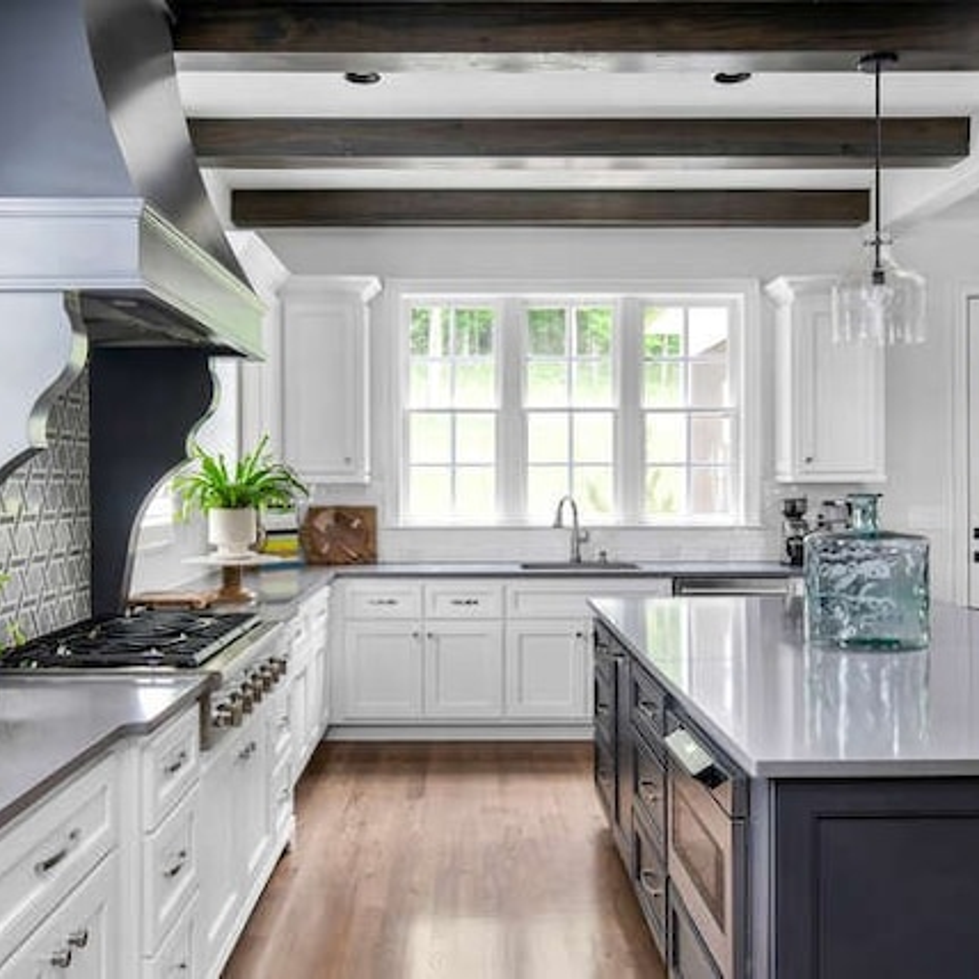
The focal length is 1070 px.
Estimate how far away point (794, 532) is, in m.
5.742
